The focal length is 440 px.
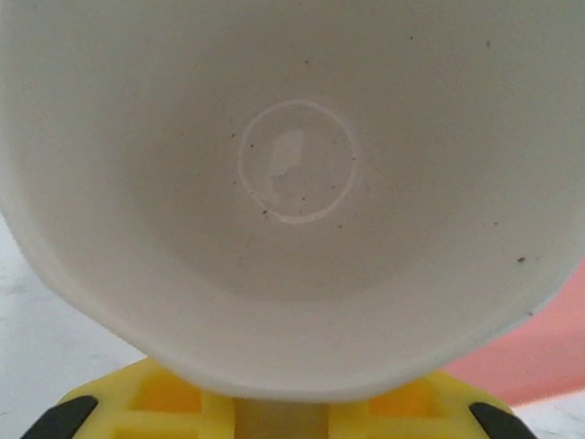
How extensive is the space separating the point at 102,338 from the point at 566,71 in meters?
0.25

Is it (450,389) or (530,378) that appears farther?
(530,378)

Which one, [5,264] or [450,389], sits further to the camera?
[5,264]

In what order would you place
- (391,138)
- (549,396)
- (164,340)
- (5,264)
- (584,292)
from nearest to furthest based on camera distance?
(164,340)
(391,138)
(5,264)
(549,396)
(584,292)

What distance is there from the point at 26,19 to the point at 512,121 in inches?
2.95

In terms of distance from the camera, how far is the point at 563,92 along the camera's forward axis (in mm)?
63

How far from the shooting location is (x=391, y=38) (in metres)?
0.09

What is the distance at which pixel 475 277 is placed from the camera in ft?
0.20

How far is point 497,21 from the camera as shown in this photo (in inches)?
2.83

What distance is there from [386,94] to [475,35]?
3.1cm

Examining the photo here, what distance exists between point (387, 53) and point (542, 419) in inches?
13.57

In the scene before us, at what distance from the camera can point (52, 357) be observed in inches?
9.24

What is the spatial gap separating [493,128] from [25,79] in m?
0.07

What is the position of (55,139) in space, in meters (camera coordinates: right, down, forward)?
(-0.036, -0.012, 0.064)

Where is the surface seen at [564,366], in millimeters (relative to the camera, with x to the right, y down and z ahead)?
(214, 116, 351)

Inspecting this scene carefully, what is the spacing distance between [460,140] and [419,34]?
0.076 ft

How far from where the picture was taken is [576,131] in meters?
0.06

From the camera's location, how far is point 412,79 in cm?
9.6

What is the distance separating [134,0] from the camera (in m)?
0.07

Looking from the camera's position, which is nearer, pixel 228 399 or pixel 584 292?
pixel 228 399

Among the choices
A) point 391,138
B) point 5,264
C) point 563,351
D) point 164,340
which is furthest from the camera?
point 563,351

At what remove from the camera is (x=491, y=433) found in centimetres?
5.6

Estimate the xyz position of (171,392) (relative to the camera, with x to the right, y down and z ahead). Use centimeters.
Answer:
(-1.9, 2.7, 6.7)
